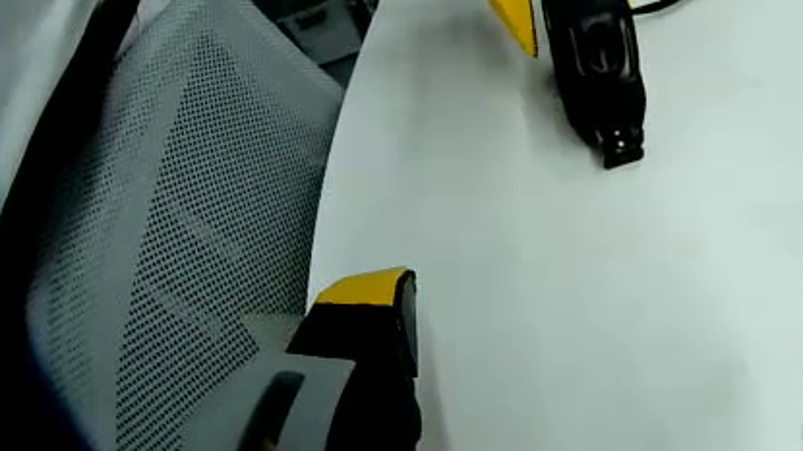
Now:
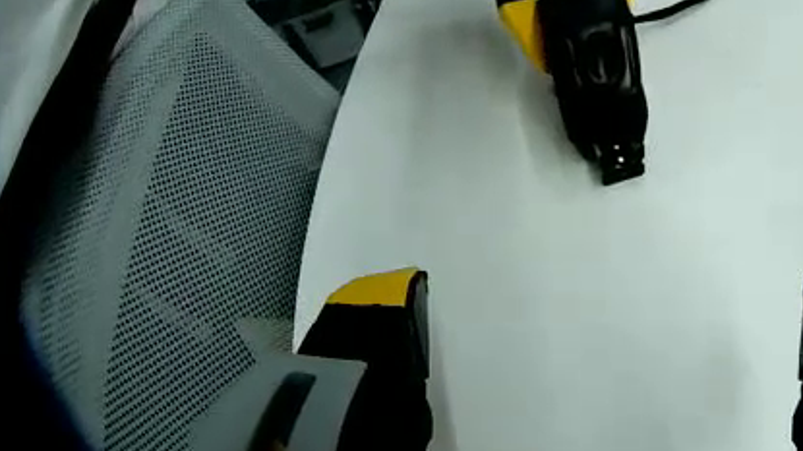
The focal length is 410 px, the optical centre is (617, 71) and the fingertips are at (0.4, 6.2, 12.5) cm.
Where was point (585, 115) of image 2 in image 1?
[585, 101]
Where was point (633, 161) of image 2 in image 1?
[633, 146]
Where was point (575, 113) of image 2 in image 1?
[575, 98]
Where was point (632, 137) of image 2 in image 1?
[631, 123]
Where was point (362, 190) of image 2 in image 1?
[368, 182]
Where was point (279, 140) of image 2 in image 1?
[282, 134]
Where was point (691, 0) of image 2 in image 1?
out of view
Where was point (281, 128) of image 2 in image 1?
[285, 123]
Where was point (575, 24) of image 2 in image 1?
[576, 15]
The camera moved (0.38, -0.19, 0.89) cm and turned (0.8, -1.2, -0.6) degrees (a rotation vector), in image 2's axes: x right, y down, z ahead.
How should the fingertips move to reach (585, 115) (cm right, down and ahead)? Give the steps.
Same point in image 1: (585, 101)
Lens distortion: small
Corrected for the turn = (585, 101) rotated by (-0.8, 1.2, 0.6) degrees = (593, 106)
Disparity in y = 106 - 115 = -9 px, too small to triangulate
Depth ~ 21.1 cm
Right of the camera = (x - centre x) * depth / focal length = (585 - 617) * 21.1 / 410 = -1.6 cm
Down from the camera = (y - centre y) * depth / focal length = (115 - 71) * 21.1 / 410 = 2.3 cm
Offset = (right, down, depth) - fingertips = (-1.6, 2.3, 21.1) - (0.4, 6.2, 12.5) = (-2.0, -3.9, 8.6) cm
Would the fingertips close on that exact spot? no
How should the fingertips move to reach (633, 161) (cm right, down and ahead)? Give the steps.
Same point in image 1: (633, 146)
Lens distortion: small
Corrected for the turn = (633, 146) rotated by (-0.8, 1.2, 0.6) degrees = (641, 152)
Disparity in y = 152 - 161 = -9 px, too small to triangulate
Depth ~ 21.4 cm
Right of the camera = (x - centre x) * depth / focal length = (633 - 617) * 21.4 / 410 = 0.8 cm
Down from the camera = (y - centre y) * depth / focal length = (161 - 71) * 21.4 / 410 = 4.7 cm
Offset = (right, down, depth) - fingertips = (0.8, 4.7, 21.4) - (0.4, 6.2, 12.5) = (0.4, -1.5, 8.9) cm
Would the fingertips close on that exact spot? no
